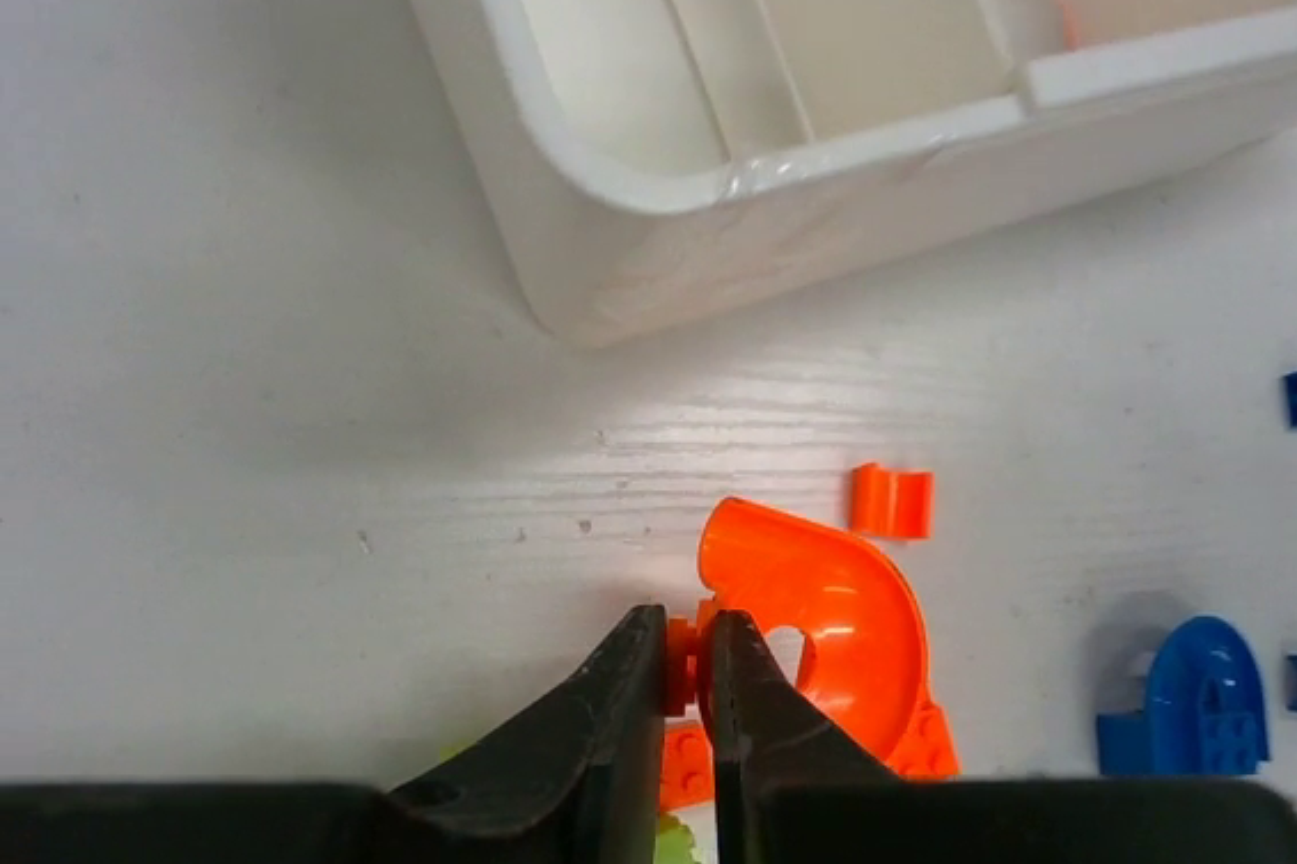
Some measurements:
Query: Tell me how wide the stray orange brick seen at column 887, row 500 is.
Result: Somewhere near 1.8 centimeters.
Query: what is distance of the stray orange brick seen at column 887, row 500 to the camera
Result: About 20.7 centimeters from the camera.
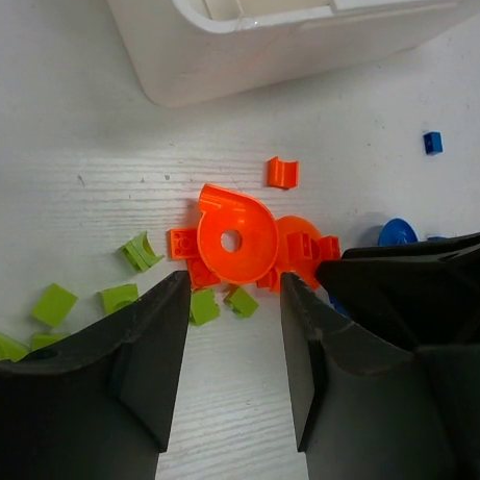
Query: Tell me how wide the green brick seen at column 56, row 303 is.
Result: Somewhere near 1.2 centimeters.
Query: what is distance of the green brick seen at column 56, row 303 to the camera
Result: About 17.5 centimeters from the camera.
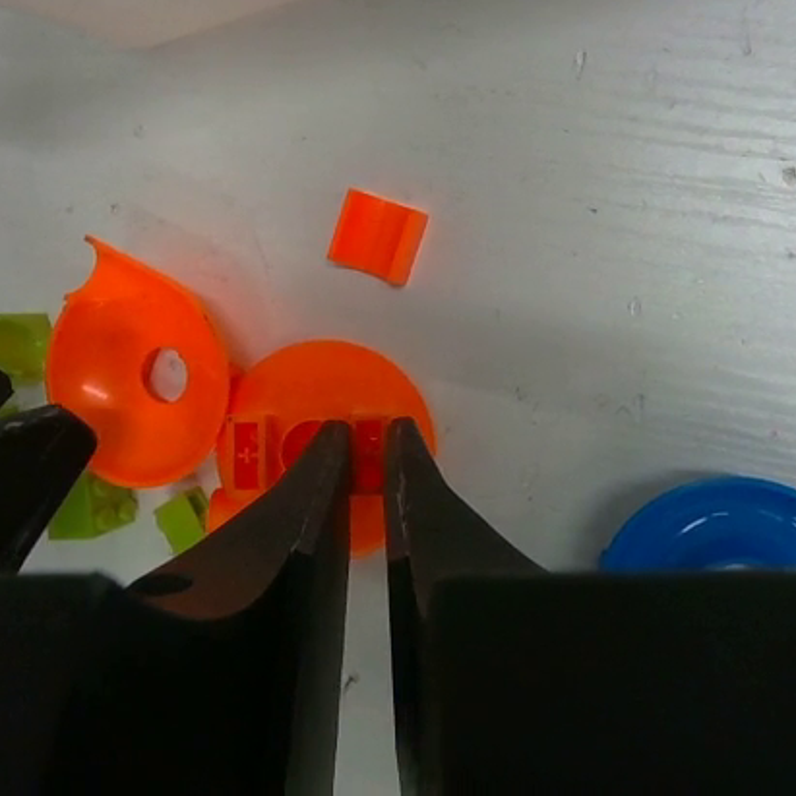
Query: what is distance of the stray orange brick seen at column 380, row 233 to the camera
Result: About 16.0 centimeters from the camera.
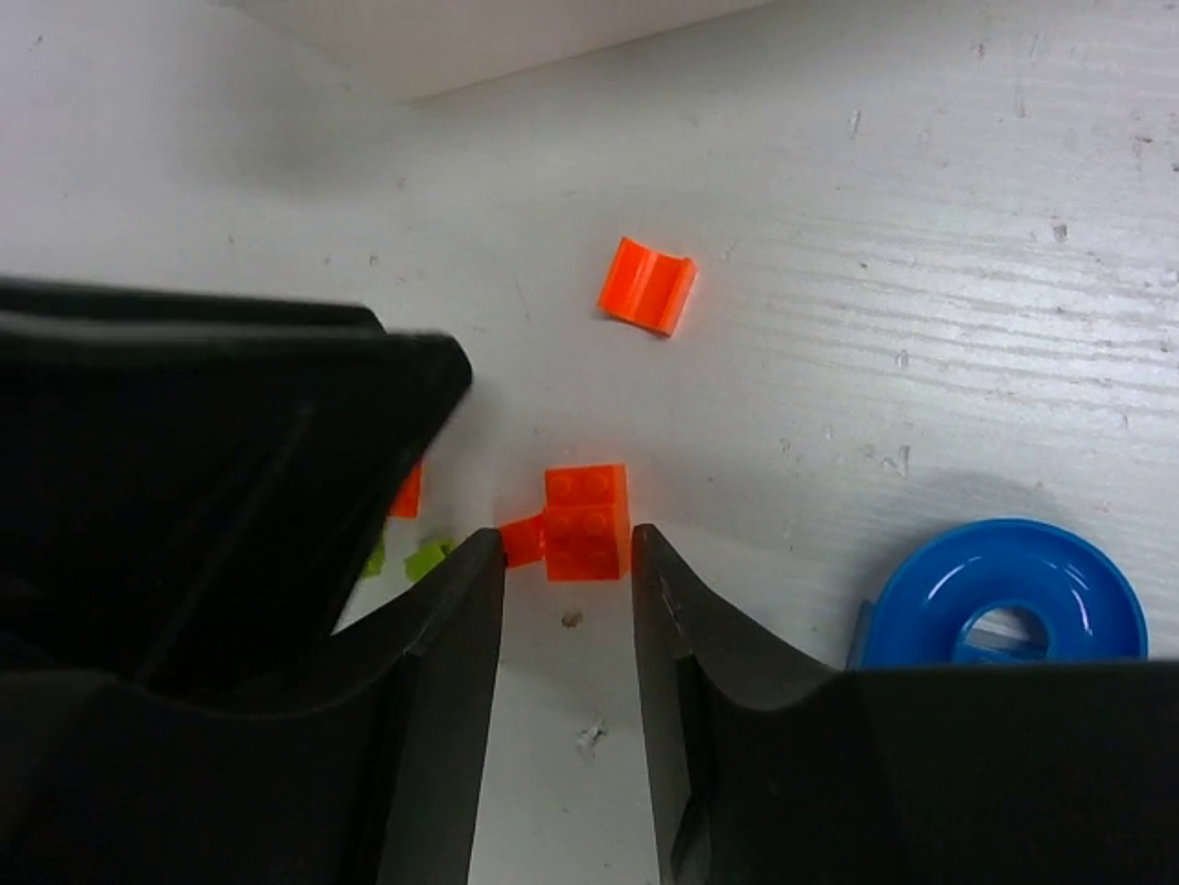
Query: what is distance of the stray orange brick seen at column 645, row 294 to the camera
Result: About 15.4 centimeters from the camera.
